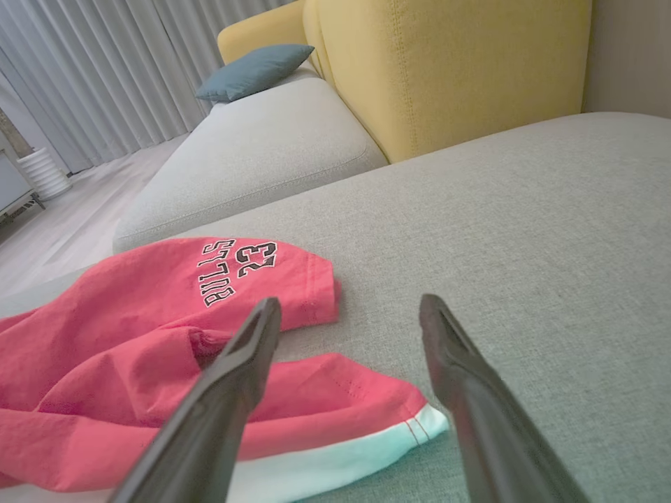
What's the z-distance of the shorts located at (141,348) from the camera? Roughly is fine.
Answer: ~7 in.
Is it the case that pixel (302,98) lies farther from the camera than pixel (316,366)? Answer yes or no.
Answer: Yes.
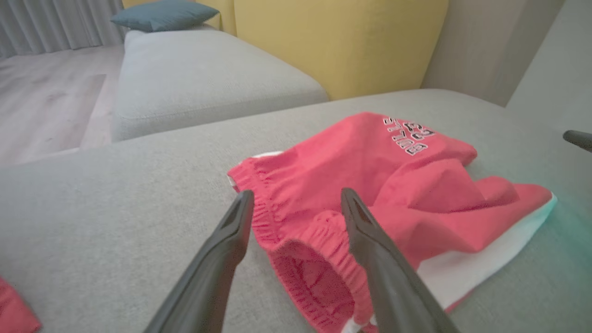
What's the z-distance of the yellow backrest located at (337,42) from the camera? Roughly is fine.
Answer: ~24 in.
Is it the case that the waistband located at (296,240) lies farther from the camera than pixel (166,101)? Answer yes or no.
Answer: No.
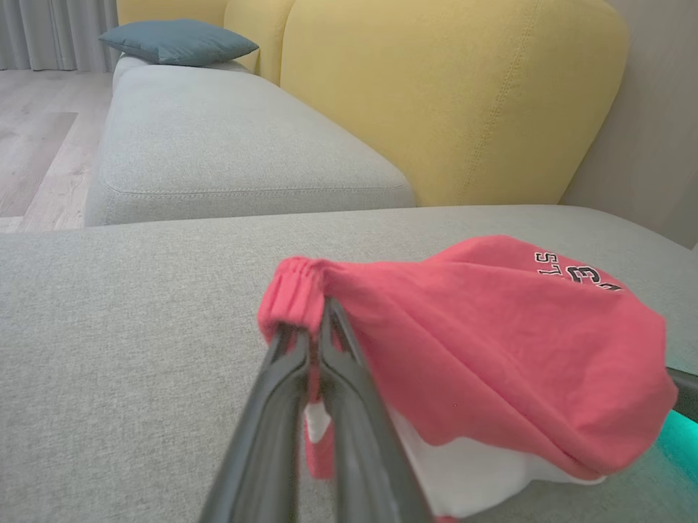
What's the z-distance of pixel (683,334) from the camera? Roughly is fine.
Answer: ~13 in.
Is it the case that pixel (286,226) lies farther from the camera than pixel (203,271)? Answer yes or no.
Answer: Yes.
